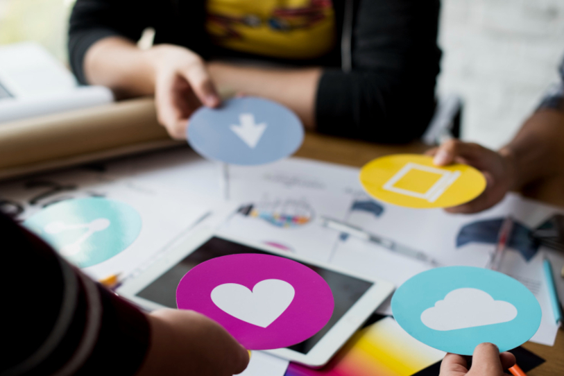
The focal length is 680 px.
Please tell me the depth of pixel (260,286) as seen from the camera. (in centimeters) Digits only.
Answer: 61
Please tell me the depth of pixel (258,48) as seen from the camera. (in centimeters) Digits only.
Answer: 117
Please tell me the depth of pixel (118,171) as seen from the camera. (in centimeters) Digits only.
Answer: 90
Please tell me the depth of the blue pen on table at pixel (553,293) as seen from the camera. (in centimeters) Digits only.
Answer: 68
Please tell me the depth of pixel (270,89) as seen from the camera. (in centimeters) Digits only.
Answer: 105
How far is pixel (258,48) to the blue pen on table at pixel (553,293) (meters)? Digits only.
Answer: 0.69
